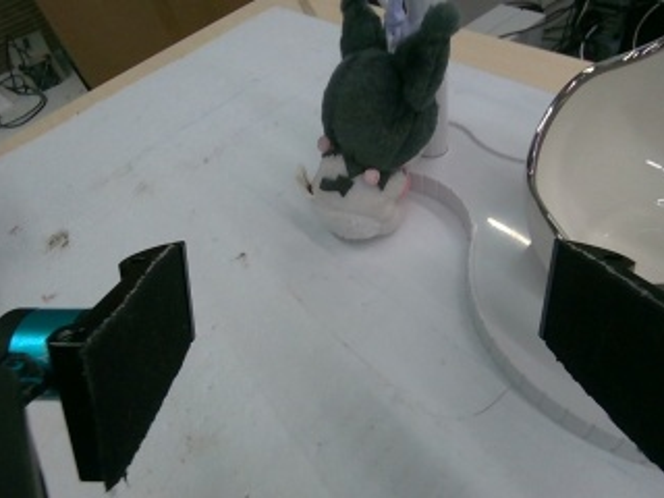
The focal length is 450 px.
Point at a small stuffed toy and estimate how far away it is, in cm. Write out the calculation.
Position in the image: (378, 98)
Edges: (321, 105), (435, 128)
Apparent size = sqrt((435 - 321)^2 + (128 - 105)^2) = 116 px
True size ≈ 5.9 cm
Depth = focal length * true size / apparent size = 450 * 5.9 / 116 = 22.9 cm
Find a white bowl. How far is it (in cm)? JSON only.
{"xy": [644, 164], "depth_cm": 21.6}
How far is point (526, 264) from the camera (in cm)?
22.7
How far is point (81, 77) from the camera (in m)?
1.82
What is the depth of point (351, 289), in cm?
25.2
